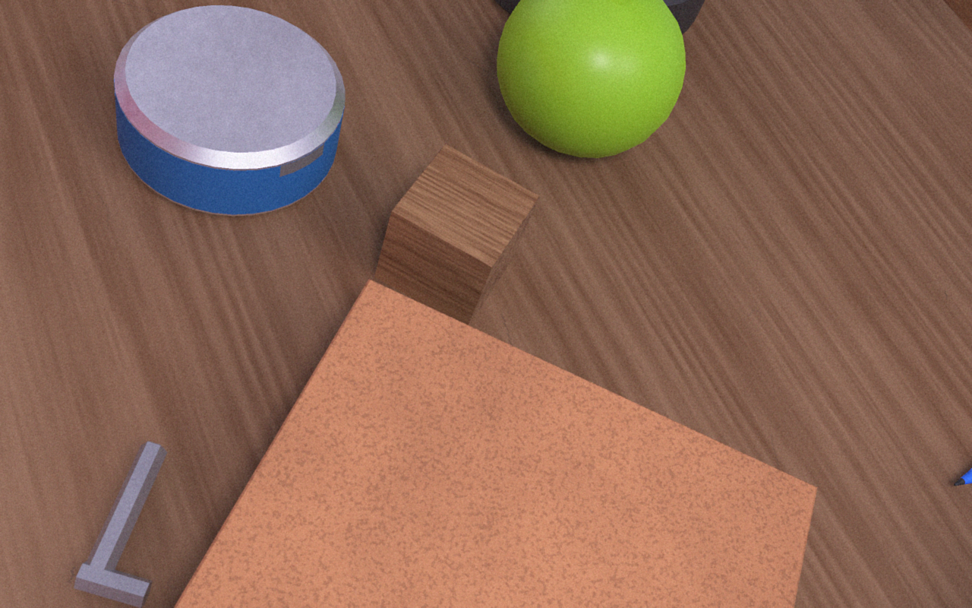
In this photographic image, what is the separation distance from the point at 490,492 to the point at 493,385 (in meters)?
0.04

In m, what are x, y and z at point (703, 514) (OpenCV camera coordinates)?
(0.068, 0.066, 0.332)

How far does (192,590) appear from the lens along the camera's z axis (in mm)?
281

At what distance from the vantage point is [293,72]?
40.4 centimetres

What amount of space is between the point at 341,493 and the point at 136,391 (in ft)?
0.30

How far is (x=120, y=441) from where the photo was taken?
34.2 cm

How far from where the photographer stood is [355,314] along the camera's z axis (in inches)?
13.50

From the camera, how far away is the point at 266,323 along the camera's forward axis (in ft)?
1.25

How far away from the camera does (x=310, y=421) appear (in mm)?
317

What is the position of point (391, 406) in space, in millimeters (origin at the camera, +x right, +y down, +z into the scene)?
(-29, 32, 327)

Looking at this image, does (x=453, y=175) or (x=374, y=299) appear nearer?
(x=374, y=299)

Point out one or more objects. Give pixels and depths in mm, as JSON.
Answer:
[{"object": "cube", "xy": [454, 234], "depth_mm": 371}]

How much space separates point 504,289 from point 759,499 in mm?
129

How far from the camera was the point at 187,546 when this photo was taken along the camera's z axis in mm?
328

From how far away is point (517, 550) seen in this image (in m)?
0.31

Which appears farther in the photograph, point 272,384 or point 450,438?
point 272,384

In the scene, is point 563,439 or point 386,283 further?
point 386,283

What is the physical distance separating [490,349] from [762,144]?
0.718 ft
